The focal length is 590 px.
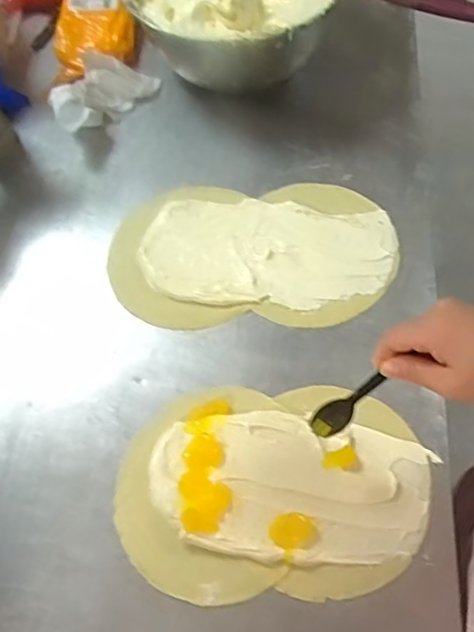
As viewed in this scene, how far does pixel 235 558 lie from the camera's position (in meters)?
0.483

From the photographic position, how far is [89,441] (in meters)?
0.543

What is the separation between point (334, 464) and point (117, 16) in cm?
58.9

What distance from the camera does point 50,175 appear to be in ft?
2.265

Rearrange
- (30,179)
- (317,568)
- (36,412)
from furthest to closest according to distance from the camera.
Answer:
(30,179) → (36,412) → (317,568)

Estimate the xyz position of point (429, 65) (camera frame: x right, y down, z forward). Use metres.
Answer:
(0.526, -0.686, 1.598)

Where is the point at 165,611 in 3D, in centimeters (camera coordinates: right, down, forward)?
(-5.6, 23.3, 47.2)

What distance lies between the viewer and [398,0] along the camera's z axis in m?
0.622

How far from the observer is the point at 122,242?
642 millimetres

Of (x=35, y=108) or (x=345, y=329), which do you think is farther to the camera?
(x=35, y=108)

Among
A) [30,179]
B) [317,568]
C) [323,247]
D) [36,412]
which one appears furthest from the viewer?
[30,179]

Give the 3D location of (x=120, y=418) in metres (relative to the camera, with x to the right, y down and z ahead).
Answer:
(-0.106, 0.093, 0.552)

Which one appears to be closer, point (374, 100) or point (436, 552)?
point (436, 552)

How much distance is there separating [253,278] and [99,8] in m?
0.421

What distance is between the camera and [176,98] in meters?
0.729

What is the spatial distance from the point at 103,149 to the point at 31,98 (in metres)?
0.121

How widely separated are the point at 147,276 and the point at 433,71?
1318 millimetres

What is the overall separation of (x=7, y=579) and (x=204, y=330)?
10.59 inches

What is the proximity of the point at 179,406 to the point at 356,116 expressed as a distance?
41.1 cm

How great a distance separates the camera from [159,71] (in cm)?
75.0

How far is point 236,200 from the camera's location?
65.0 cm

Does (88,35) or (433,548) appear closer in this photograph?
(433,548)

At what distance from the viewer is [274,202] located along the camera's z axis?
64.4 cm
